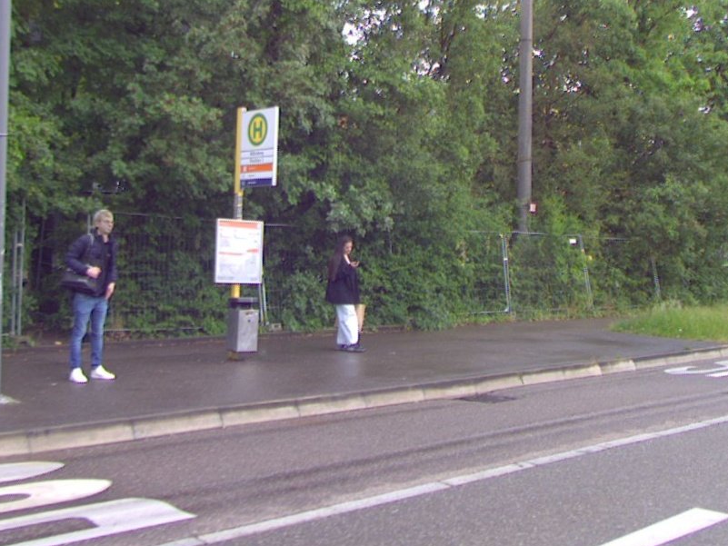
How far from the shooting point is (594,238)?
23.8 m

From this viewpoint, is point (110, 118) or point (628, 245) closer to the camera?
point (110, 118)

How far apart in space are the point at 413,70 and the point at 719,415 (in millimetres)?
9555

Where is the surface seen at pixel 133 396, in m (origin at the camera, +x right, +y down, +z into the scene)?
(-2.34, 1.21, 9.00)

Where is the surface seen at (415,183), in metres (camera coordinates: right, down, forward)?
(1.01, -1.73, 18.06)

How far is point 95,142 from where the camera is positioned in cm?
1458

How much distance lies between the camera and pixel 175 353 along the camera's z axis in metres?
12.5

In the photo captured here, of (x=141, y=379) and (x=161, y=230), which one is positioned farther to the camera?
(x=161, y=230)

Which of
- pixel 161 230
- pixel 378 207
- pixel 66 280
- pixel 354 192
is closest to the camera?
pixel 66 280

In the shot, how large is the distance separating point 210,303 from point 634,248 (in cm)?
1443

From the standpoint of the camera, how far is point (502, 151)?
2400 centimetres

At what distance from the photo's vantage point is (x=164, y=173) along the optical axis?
577 inches

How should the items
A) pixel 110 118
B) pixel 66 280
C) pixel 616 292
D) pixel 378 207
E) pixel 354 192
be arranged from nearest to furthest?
1. pixel 66 280
2. pixel 110 118
3. pixel 354 192
4. pixel 378 207
5. pixel 616 292

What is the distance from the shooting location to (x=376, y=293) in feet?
59.1

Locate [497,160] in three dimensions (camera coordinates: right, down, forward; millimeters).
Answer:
(3391, -2790, 23443)

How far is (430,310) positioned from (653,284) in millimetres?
9945

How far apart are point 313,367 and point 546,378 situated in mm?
3347

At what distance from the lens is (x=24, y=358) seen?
1159cm

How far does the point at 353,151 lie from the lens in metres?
17.4

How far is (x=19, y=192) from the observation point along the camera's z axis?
41.6 ft

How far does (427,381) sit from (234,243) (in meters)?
3.30

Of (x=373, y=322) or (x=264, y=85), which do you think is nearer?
(x=264, y=85)

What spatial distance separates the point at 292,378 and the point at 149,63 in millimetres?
7729
